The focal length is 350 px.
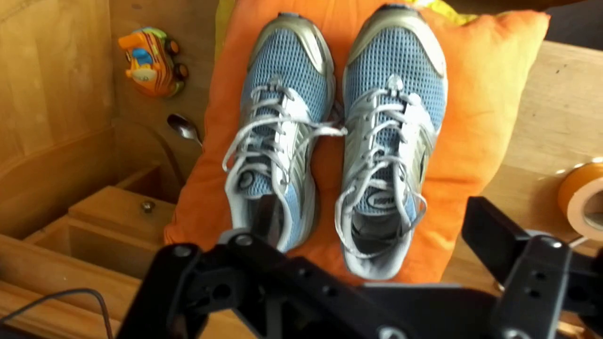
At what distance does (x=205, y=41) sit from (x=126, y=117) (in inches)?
9.49

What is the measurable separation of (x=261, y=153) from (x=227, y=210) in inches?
6.23

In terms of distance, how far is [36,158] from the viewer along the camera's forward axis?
0.561m

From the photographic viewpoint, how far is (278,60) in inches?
13.21

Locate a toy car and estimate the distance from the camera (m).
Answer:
(150, 61), 0.590 m

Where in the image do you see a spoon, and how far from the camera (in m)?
(183,127), 0.670 m

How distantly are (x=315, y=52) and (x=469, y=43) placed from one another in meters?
0.164

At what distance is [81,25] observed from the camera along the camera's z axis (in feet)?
1.893

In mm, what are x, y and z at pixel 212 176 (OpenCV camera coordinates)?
(-119, 8, 450)

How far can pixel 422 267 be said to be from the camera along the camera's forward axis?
433 mm

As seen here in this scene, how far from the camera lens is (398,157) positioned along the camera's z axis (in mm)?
300

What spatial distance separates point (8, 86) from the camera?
492mm

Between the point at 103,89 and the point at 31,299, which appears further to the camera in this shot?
the point at 103,89

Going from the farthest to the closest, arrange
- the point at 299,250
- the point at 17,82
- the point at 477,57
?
the point at 17,82 → the point at 299,250 → the point at 477,57

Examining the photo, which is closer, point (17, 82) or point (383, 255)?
point (383, 255)

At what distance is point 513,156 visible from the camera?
570mm

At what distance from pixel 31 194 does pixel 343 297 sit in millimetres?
664

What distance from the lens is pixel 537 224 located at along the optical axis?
0.606 meters

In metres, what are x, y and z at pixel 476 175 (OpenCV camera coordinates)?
(0.191, 0.005, 0.384)
